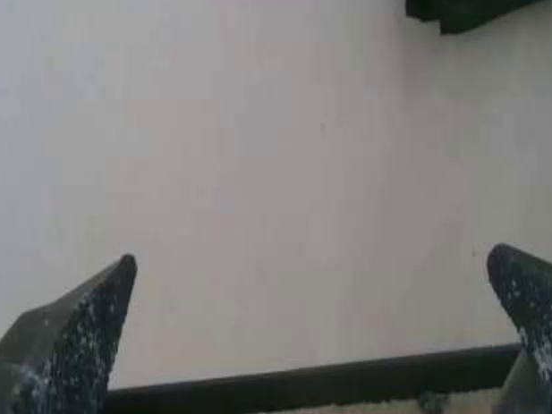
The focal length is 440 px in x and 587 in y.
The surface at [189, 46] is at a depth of 0.533 m.
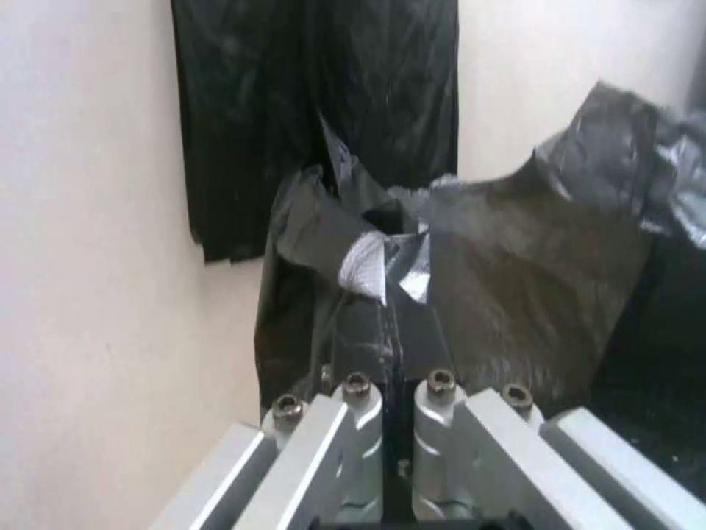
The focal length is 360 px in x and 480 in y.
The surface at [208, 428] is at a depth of 0.493 m.
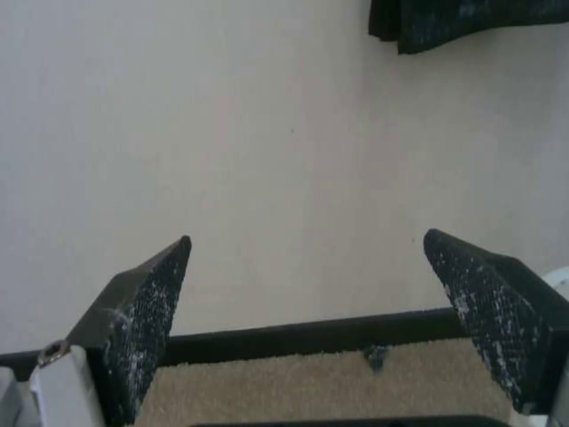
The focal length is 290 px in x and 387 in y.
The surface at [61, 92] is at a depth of 0.384 m.
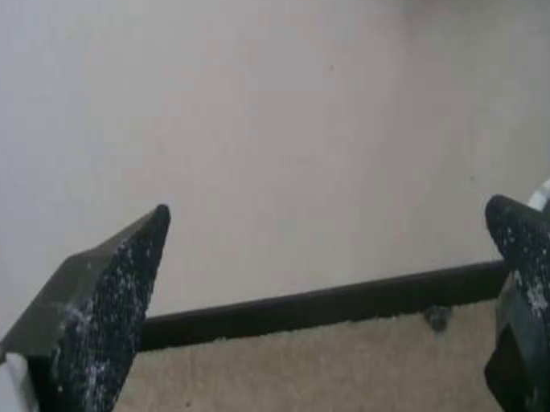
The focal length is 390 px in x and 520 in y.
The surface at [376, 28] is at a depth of 0.507 m.
